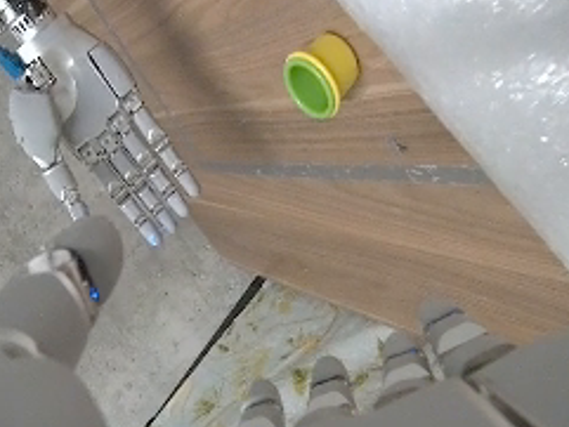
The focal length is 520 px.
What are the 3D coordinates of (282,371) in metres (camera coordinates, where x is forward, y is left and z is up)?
(0.797, 0.006, -0.229)

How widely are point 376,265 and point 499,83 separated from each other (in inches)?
17.48

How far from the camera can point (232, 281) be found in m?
1.047

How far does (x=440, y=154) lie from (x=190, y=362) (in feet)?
2.300

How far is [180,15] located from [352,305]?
420 mm

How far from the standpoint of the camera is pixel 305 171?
604 millimetres

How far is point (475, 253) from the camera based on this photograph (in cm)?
49.2

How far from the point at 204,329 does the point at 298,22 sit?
677mm

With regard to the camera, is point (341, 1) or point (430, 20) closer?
point (430, 20)

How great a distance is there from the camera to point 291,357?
0.811 metres

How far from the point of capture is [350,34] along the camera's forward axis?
1.392 ft

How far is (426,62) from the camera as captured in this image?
0.727 feet

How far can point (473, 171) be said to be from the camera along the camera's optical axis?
0.427 m

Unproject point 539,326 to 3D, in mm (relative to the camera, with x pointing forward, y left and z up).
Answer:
(497, -232, -99)

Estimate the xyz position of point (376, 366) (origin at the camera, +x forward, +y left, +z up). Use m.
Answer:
(0.695, -0.120, -0.191)

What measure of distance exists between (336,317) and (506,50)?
647 mm

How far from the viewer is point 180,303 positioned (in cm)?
99.5

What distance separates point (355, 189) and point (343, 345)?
27.9 cm

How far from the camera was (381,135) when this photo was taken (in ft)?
1.556
